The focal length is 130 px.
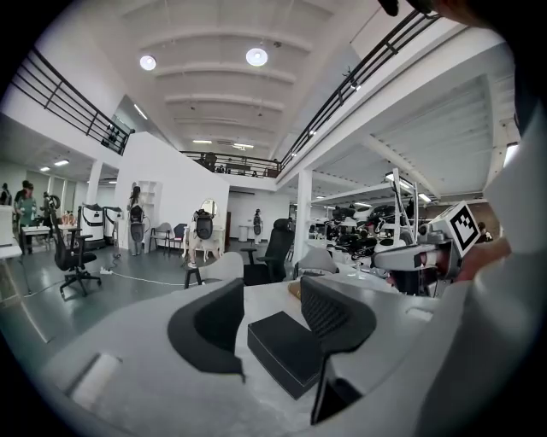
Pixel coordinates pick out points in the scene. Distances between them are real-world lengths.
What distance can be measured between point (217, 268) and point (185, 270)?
1747 millimetres

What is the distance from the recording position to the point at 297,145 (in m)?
4.120

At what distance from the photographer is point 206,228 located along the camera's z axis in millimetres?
2212

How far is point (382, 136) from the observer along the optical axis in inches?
63.34

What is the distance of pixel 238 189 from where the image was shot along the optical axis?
561.0 centimetres

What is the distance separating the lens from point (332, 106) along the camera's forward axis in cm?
209.5

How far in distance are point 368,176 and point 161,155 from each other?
252.23 inches

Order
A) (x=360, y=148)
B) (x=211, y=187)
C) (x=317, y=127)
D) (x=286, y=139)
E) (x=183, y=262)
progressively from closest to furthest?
1. (x=360, y=148)
2. (x=183, y=262)
3. (x=317, y=127)
4. (x=211, y=187)
5. (x=286, y=139)

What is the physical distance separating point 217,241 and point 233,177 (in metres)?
2.861

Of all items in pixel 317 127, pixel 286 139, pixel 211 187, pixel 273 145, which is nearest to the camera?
pixel 317 127

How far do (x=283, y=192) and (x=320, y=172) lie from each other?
7.989ft

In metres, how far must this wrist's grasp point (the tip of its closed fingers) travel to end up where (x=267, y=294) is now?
0.625

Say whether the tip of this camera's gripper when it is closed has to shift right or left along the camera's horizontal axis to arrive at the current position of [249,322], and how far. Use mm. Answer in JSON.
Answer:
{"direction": "left", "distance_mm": 93}

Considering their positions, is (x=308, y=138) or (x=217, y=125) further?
(x=217, y=125)

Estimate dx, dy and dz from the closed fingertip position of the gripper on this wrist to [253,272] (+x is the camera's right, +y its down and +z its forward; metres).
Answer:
(-0.255, 0.692, 1.451)

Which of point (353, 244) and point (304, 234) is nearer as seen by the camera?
point (353, 244)

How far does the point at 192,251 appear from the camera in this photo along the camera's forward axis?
240.3 cm

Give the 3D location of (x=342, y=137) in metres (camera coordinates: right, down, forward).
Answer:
(1.055, -1.170, 1.647)

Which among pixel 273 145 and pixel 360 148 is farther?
pixel 273 145

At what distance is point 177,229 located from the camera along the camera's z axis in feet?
10.154

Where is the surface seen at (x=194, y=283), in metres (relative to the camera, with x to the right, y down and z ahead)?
(-1.307, 1.159, 1.813)

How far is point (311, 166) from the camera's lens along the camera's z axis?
2.839m

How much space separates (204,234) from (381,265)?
2495 mm

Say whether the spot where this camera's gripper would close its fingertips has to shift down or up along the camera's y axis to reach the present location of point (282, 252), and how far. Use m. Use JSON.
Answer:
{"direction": "down", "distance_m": 0.422}

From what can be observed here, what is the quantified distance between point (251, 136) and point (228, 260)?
321.02 inches

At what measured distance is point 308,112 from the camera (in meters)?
3.905

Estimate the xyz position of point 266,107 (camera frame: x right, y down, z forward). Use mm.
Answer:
(-299, -5002, 5005)
